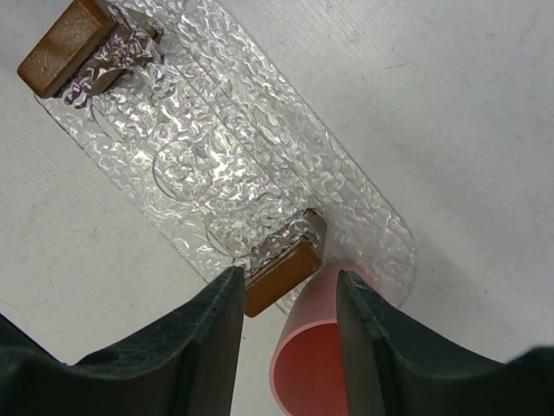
- Can you estimate how long the brown block at pixel (82, 27) is (centimeters)?
- About 6.1 cm.
- which is nearer, the brown block at pixel (82, 27) or the round pink cup
- The brown block.
